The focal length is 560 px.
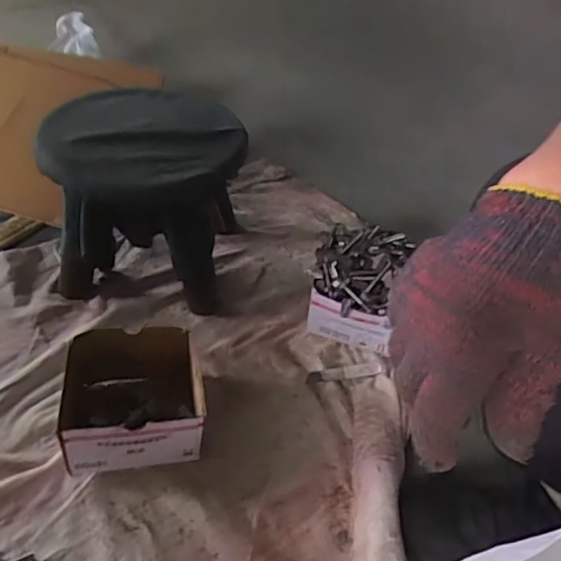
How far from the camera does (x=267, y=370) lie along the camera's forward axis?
0.739 meters

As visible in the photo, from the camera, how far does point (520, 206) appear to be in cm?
26.9

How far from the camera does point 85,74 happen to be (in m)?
1.023

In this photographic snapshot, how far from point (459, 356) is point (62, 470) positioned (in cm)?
50.1

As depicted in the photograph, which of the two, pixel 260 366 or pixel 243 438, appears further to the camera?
pixel 260 366

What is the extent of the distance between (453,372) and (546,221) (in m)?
0.081

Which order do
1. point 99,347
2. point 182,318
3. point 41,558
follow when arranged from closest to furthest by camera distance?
point 41,558 → point 99,347 → point 182,318

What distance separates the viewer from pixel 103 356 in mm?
636

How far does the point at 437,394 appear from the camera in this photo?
0.857 ft

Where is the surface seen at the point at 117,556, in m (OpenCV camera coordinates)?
(-0.162, 0.274, 0.561)

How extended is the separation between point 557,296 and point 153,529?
48.9 centimetres

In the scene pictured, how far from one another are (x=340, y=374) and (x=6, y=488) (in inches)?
16.00

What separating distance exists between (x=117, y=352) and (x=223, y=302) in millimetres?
216

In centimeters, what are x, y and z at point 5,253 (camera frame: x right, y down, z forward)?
(-40.6, -4.0, 83.4)

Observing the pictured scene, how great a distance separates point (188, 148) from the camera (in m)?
0.730

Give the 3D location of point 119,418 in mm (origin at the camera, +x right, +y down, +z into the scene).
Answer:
(-186, 159, 653)

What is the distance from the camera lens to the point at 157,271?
0.866 m

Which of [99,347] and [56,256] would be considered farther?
[56,256]

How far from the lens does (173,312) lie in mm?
800

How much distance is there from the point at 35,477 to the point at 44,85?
0.720 meters

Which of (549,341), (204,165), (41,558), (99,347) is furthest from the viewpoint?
(204,165)

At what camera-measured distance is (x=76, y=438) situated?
0.563 metres

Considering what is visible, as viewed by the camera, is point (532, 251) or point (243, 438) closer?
point (532, 251)
